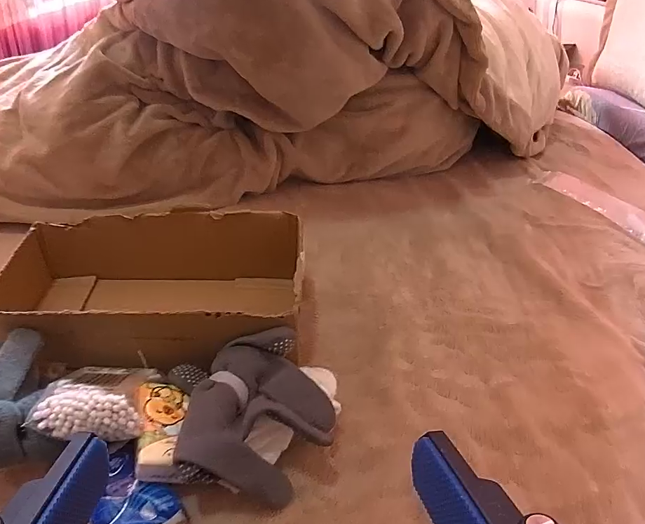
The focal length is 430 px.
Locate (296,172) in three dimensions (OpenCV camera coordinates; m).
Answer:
(-0.031, -0.114, 0.541)

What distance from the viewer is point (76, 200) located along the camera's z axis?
0.48 metres

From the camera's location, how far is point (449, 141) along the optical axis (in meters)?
0.60

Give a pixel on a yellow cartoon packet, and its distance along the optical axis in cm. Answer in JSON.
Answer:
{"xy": [161, 410], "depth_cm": 23.8}

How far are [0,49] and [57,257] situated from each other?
2965 mm

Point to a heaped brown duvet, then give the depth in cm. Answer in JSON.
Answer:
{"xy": [231, 87], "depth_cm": 46.2}

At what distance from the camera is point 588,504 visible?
0.716 feet

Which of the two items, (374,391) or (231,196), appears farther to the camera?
(231,196)

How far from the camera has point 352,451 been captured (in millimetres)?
254

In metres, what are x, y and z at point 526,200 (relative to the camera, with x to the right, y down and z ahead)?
(0.281, -0.089, 0.545)

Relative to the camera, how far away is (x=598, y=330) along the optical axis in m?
0.34

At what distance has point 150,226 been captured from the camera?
35.5cm

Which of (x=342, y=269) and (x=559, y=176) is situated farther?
(x=559, y=176)

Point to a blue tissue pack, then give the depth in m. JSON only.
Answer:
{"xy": [136, 513], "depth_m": 0.201}

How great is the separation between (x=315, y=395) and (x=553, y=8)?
1858 millimetres

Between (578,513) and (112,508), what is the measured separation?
0.977 feet

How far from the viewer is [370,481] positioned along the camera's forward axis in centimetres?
23.7

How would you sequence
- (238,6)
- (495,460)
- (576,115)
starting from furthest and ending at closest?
(576,115)
(238,6)
(495,460)

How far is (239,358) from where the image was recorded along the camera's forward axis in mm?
254

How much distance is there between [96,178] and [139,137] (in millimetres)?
74
